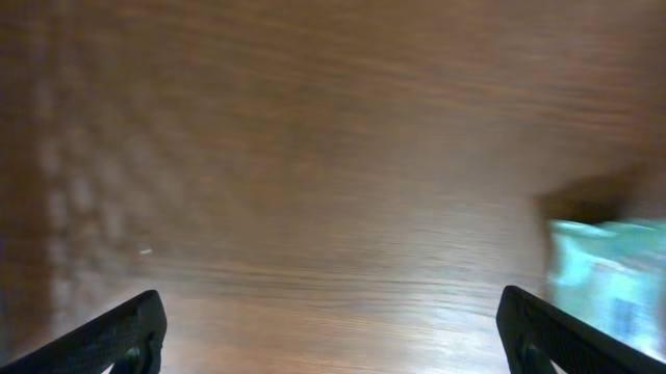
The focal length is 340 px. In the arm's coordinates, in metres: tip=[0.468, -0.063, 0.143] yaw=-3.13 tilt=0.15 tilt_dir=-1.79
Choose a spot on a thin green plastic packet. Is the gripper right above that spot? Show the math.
Thin green plastic packet: at (607, 276)
Where the gripper would land: (325, 172)
Offset right in the picture ≈ 0.210 m
Offset up in the picture ≈ -0.075 m
Picture right, in the arm's axes = (cos(yaw), sin(yaw)) = (cos(-3.13), sin(-3.13)) = (-1.000, -0.012)
Picture up, in the arm's axes = (-sin(yaw), cos(yaw)) = (0.012, -1.000)
Move = offset right × picture right + offset up × picture up = 0.210 × (-1.000, -0.012) + (-0.075) × (0.012, -1.000) = (-0.211, 0.072) m
New position = tip + move = (0.468, -0.063) + (-0.211, 0.072) = (0.257, 0.009) m
Distance to move = √((-0.211)² + 0.072²) = 0.223 m
Lined up (within 0.02 m)? 0.223 ≥ 0.02, so no
